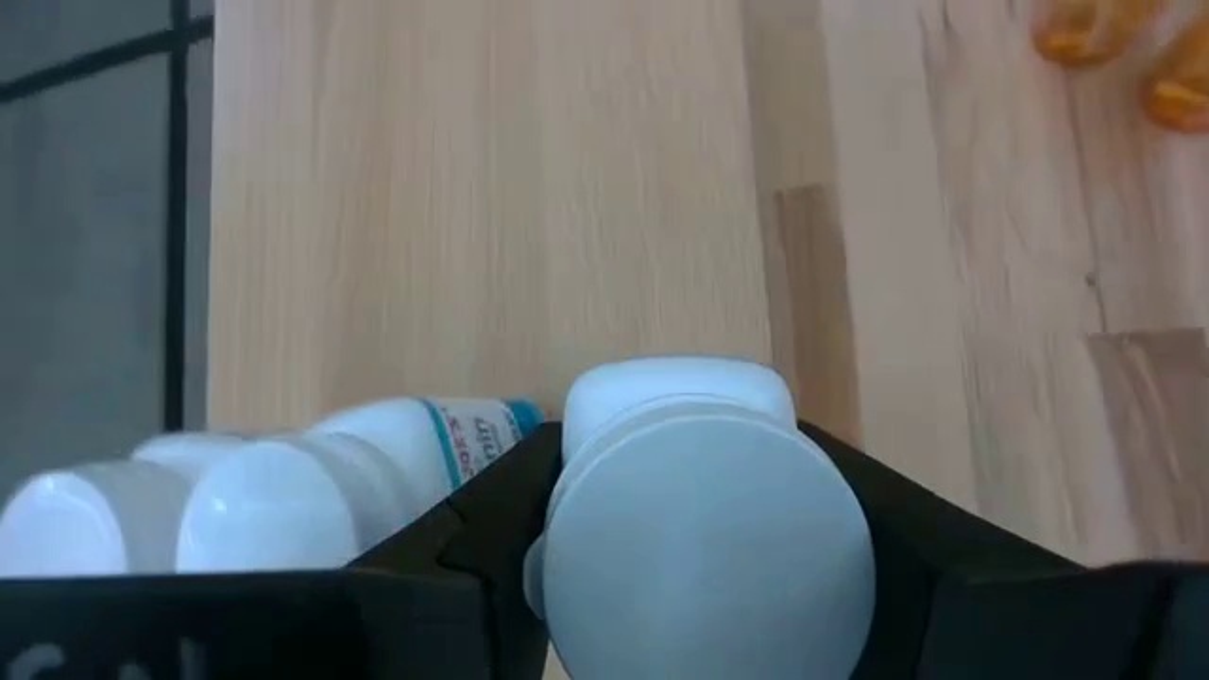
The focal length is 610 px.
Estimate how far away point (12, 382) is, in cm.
168.9
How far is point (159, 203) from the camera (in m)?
1.56
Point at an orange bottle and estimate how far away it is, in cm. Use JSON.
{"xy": [1085, 31], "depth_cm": 26.2}
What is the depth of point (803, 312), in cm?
29.6
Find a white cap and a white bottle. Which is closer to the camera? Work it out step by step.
White cap: at (267, 520), depth ≈ 10.3 cm
White bottle: at (699, 563), depth ≈ 6.9 cm
Compare the depths: 6.9 < 10.3
Answer: white bottle
